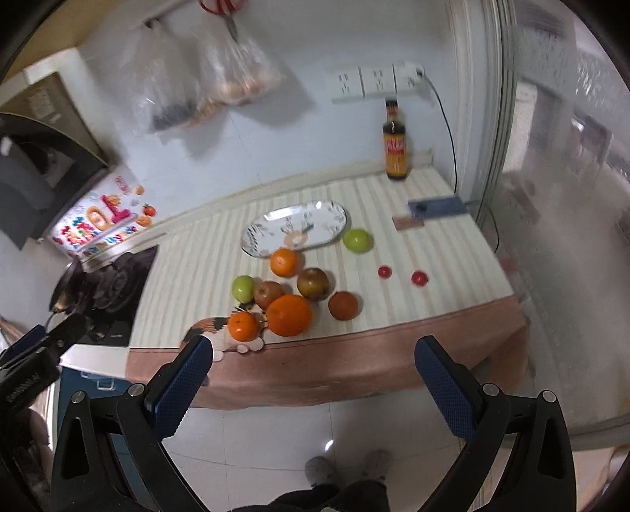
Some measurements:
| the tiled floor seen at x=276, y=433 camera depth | 99.6 centimetres |
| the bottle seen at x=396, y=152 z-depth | 58.7 centimetres |
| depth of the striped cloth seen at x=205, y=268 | 64.4 centimetres |
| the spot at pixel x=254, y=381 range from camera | 42.8 centimetres |
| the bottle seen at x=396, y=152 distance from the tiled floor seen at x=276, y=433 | 127.9 centimetres |
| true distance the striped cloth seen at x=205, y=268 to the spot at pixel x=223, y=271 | 7.4 centimetres |
